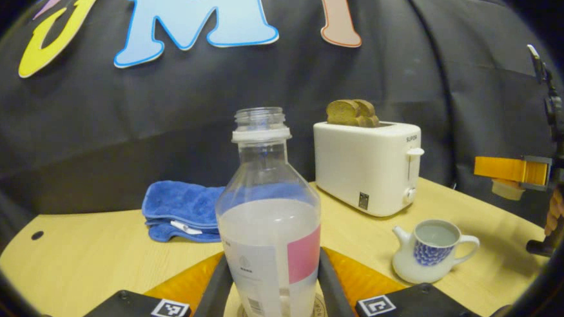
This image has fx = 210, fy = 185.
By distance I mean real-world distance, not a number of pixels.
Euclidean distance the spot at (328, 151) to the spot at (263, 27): 0.358 m.
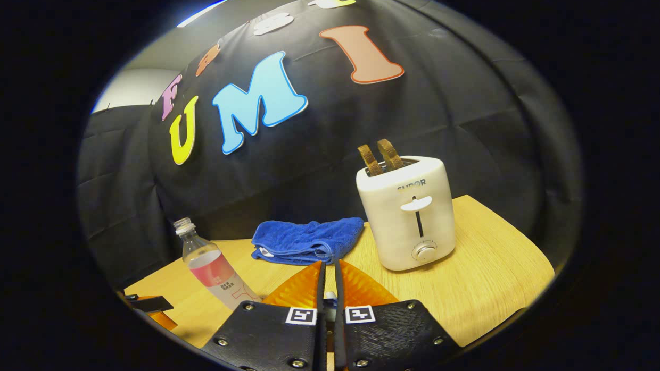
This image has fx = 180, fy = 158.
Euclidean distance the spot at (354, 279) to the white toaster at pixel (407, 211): 0.106 m.
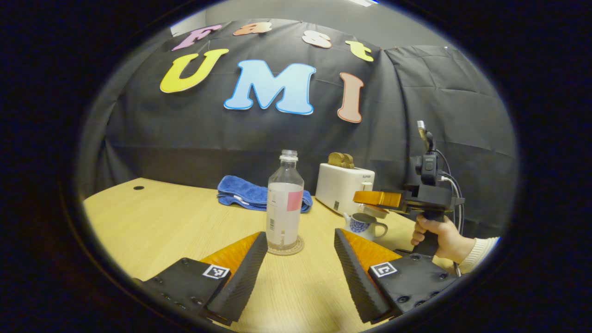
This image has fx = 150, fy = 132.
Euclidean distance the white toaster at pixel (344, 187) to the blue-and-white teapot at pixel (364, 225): 0.199 m.
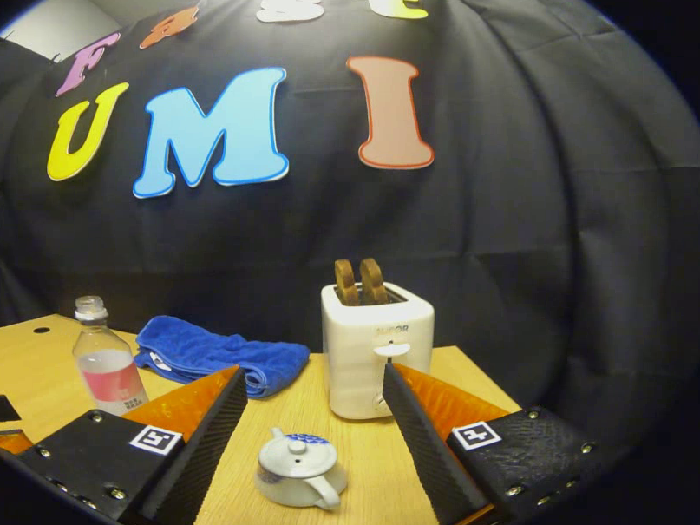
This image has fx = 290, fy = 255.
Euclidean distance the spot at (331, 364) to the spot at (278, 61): 0.660 m.
